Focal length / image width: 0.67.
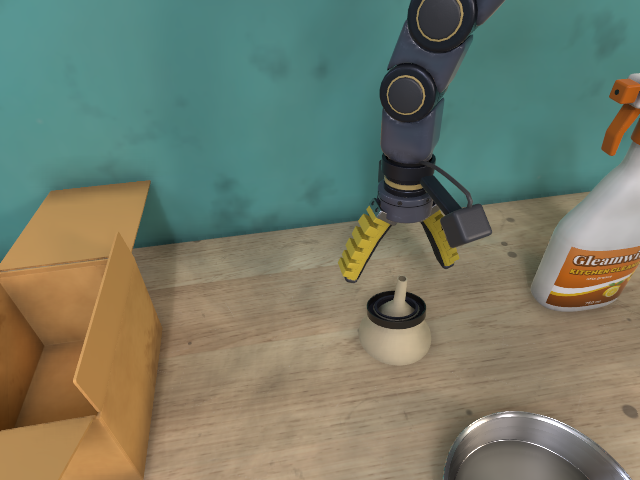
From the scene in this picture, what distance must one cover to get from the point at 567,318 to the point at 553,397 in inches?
4.50

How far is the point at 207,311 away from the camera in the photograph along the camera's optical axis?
1.741 ft

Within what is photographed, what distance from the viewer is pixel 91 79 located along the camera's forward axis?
1.563ft

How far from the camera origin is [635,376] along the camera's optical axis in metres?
0.451

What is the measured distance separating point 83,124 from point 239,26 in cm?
21.3

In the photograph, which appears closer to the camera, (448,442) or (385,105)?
(385,105)

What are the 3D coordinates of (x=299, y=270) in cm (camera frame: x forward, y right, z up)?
(58.2, -2.7, -4.1)

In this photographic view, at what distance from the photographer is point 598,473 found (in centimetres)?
35.8

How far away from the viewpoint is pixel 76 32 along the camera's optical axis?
0.446m

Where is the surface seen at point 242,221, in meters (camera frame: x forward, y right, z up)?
(0.632, -0.112, 0.027)

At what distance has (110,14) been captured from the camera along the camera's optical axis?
0.441 meters

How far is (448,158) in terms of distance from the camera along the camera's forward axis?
0.624 metres

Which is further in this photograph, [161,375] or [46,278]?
[161,375]

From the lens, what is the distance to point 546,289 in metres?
0.505

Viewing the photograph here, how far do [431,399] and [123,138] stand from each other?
1.492ft

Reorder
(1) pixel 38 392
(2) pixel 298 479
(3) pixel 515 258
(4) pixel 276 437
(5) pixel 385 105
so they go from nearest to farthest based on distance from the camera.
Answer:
(5) pixel 385 105, (2) pixel 298 479, (4) pixel 276 437, (1) pixel 38 392, (3) pixel 515 258

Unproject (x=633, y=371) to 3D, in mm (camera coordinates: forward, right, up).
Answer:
(456, 327, -137)

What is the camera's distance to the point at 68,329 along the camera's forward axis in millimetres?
484

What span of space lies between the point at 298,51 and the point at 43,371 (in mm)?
447

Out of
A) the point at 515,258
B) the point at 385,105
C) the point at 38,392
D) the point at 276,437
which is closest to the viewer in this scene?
the point at 385,105

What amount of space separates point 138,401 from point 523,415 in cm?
34.2

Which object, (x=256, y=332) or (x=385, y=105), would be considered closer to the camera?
(x=385, y=105)

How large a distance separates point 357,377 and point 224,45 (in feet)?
1.262
